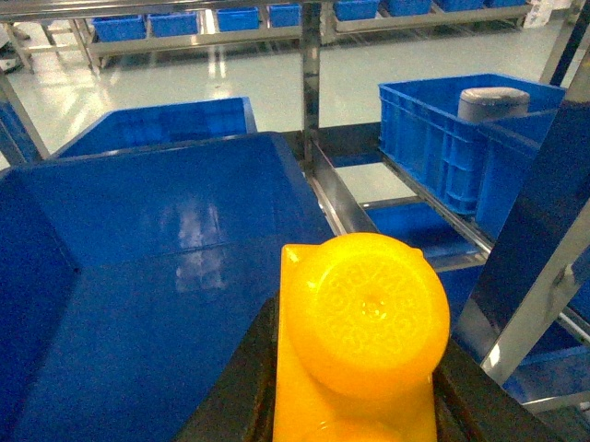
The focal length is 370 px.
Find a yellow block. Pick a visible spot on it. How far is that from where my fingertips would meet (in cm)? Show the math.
Where the fingertips would meet: pixel (334, 313), depth: about 10.0 cm
Yellow block: pixel (363, 341), depth: about 6.3 cm
Ahead = object depth - fingertip depth = 6.3 - 10.0 = -3.7 cm
Right of the fingertips: about 0.2 cm
Down from the fingertips: about -0.4 cm
Total distance = sqrt(ahead^2 + right^2 + down^2) = sqrt((-3.7)^2 + 0.2^2 + (-0.4)^2) = 3.7 cm
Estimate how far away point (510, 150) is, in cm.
50.4
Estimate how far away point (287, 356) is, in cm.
7.2
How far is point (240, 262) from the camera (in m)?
0.541
